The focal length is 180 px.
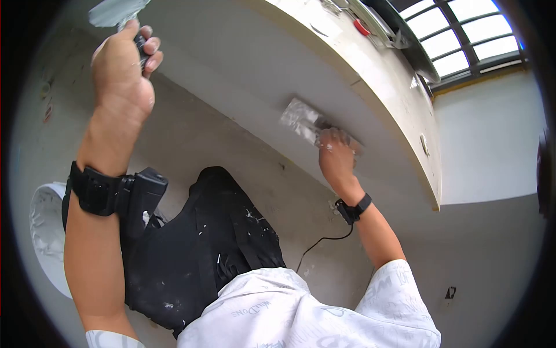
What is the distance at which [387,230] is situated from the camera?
320 mm

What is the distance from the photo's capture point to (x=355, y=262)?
3.067 feet

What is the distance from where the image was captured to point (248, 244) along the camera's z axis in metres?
0.413

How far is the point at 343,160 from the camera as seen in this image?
1.204 ft

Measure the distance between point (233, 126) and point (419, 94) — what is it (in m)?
0.827

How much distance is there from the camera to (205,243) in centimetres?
33.4

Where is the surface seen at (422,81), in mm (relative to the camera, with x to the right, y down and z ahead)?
(805, -516, 656)

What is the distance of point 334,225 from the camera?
2.997 feet

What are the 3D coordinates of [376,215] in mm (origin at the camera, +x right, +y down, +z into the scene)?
(210, 93, 336)

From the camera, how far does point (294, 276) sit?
0.410 metres

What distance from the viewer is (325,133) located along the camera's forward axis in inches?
15.41

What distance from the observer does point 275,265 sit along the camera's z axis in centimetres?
41.0

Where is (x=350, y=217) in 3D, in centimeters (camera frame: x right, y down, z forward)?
(16.4, 10.5, 38.4)

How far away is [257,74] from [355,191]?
1.239 feet

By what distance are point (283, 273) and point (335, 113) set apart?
0.402m
